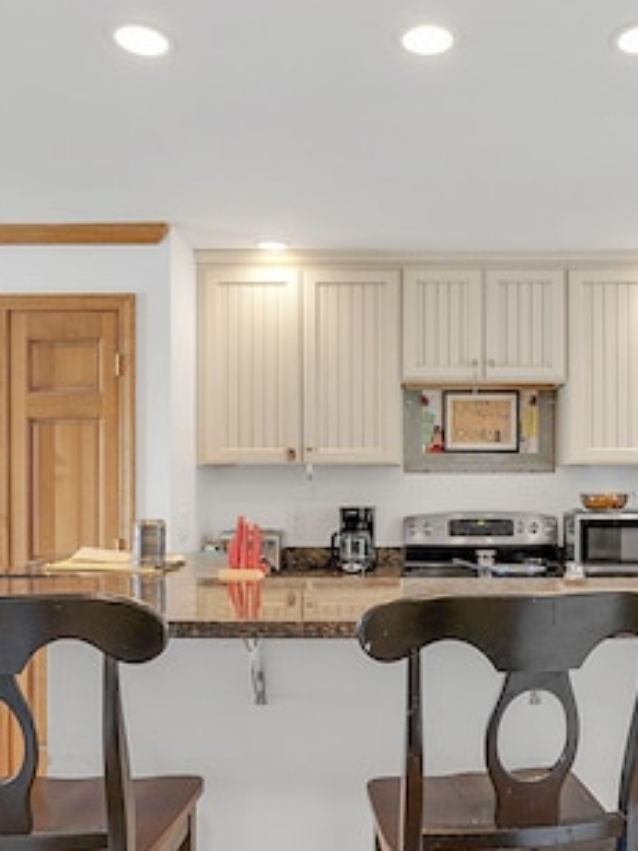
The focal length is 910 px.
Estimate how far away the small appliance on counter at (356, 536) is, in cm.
421.5
